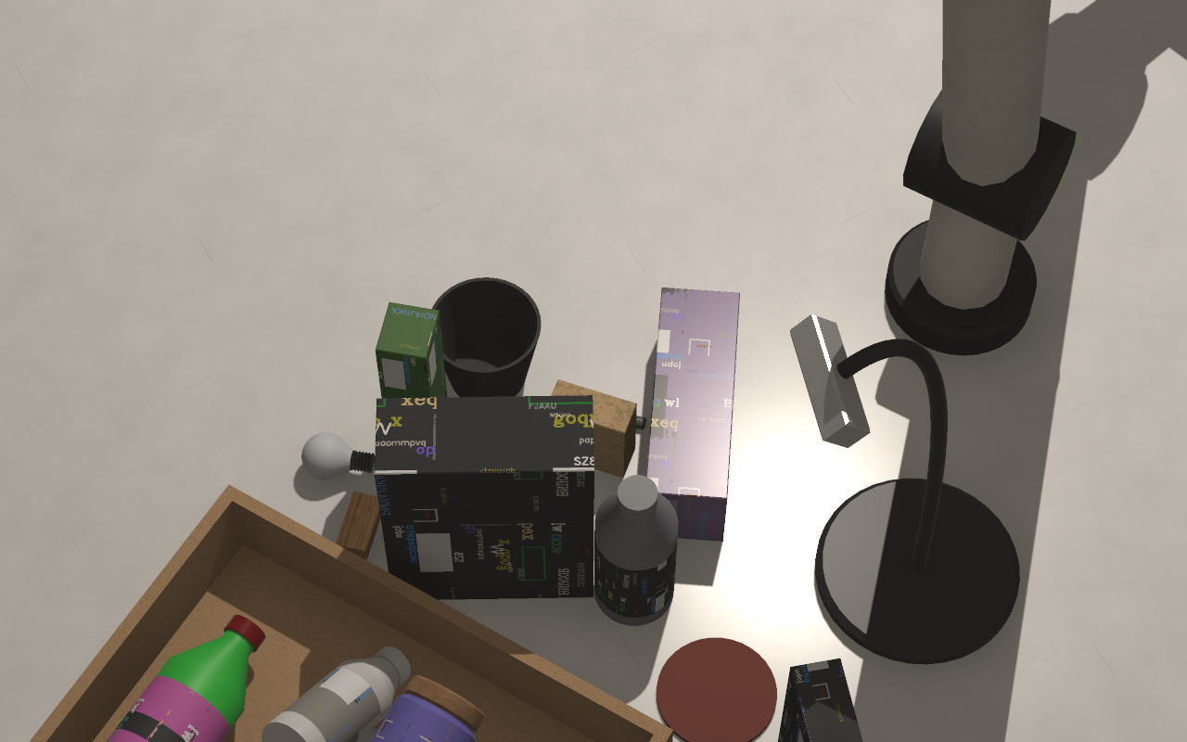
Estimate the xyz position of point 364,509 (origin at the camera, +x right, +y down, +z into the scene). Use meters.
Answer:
(-0.183, 0.111, 1.999)

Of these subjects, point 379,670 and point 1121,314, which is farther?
point 1121,314

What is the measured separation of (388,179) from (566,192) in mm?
157

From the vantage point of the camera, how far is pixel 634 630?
1.961 metres

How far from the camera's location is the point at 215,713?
6.096 ft

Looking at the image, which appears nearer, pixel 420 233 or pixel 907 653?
pixel 907 653

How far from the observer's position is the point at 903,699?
193.0 cm

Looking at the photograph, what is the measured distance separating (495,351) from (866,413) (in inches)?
12.35

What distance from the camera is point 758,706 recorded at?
1923 millimetres

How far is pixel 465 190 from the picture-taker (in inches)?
85.97

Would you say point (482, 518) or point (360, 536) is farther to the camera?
point (360, 536)

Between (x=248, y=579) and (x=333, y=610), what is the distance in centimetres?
7.5

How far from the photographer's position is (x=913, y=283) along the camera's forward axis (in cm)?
209.2

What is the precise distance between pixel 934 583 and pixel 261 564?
21.01 inches

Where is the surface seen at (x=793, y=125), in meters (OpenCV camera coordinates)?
(0.178, -0.219, 2.222)

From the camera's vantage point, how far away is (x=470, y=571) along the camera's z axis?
1933 millimetres

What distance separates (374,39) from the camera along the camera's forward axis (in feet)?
7.455
